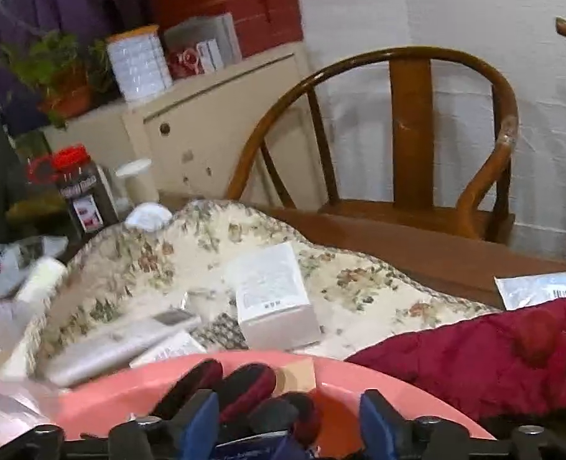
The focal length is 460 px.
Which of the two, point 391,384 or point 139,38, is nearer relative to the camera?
point 391,384

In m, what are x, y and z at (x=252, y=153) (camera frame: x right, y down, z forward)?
(-0.072, -0.185, 1.110)

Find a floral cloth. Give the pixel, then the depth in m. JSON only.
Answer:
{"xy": [166, 259], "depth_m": 0.519}

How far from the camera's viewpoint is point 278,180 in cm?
119.4

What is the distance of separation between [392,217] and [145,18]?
909 millimetres

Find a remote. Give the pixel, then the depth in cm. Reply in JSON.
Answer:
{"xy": [129, 343], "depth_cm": 39.5}

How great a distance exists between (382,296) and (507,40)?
0.927 m

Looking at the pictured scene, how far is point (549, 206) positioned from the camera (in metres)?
1.156

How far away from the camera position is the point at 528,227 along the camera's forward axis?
3.999 ft

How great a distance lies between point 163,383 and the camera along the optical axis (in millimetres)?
250

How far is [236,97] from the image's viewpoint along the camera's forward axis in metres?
1.129

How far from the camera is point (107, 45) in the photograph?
38.69 inches

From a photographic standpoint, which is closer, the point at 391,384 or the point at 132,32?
the point at 391,384

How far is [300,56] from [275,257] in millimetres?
1010

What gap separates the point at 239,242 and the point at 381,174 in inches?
36.00

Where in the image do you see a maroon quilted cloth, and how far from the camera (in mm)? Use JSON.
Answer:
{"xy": [502, 358], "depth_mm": 289}

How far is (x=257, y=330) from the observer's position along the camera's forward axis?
15.10 inches

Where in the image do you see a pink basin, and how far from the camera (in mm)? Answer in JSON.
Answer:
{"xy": [129, 396], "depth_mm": 249}

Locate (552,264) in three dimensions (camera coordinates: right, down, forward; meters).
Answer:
(0.275, 0.028, 0.418)

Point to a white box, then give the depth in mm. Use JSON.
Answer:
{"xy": [275, 299], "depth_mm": 397}

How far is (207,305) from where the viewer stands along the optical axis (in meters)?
0.473

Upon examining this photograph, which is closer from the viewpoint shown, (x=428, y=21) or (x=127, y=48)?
(x=127, y=48)
